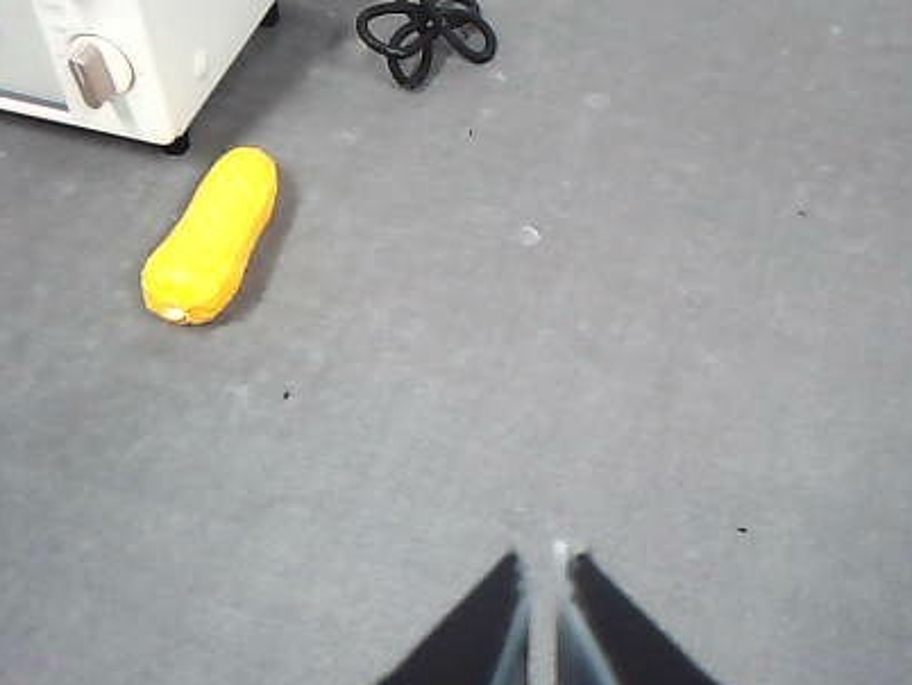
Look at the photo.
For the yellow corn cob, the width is 4.1 cm.
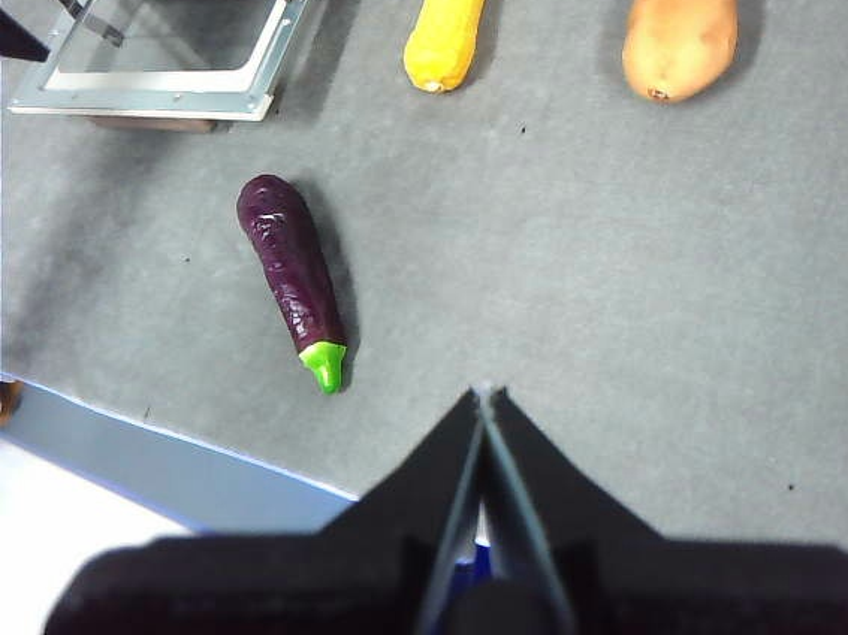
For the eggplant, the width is 3.7 cm.
